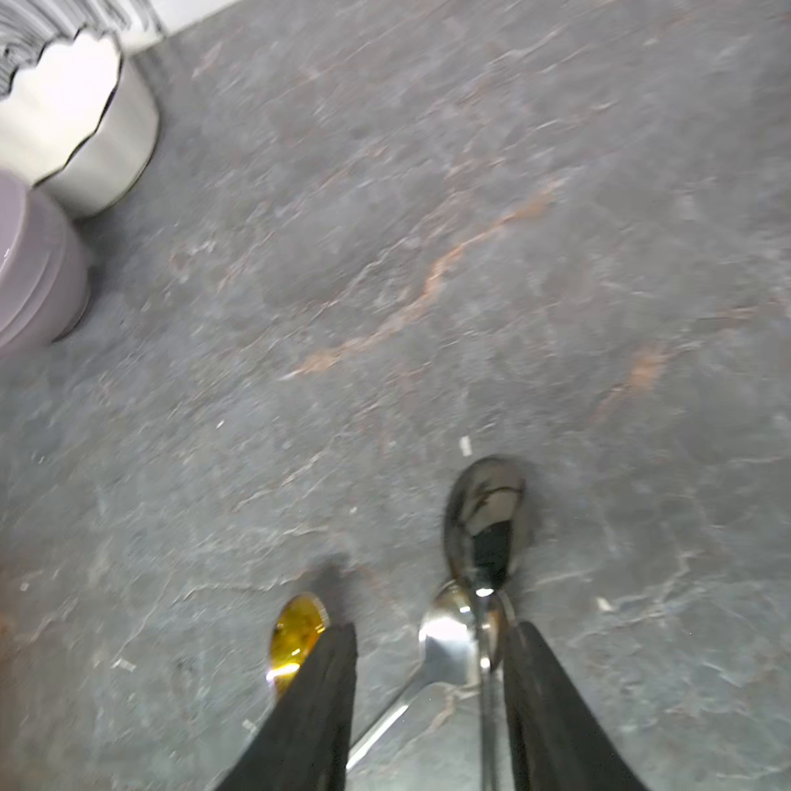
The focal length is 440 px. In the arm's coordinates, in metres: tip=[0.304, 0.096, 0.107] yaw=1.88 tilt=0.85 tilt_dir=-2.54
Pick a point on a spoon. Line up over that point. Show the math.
Spoon: pixel (448, 627)
Where the gripper would land: (501, 606)
Error right in the picture ≈ -0.024 m
Error up in the picture ≈ -0.009 m
Picture right, in the arm's axes = (cos(yaw), sin(yaw)) = (cos(1.88), sin(1.88)) = (-0.304, 0.953)
Picture up, in the arm's axes = (-sin(yaw), cos(yaw)) = (-0.953, -0.304)
Move = error right × picture right + error up × picture up = -0.024 × (-0.304, 0.953) + (-0.009) × (-0.953, -0.304) = (0.016, -0.020) m
Goal = tip + move = (0.304, 0.096) + (0.016, -0.020) = (0.320, 0.076) m
Distance to move = √(0.016² + (-0.020)²) = 0.026 m
Lined up already (within 0.02 m)? 0.026 ≥ 0.02, so no
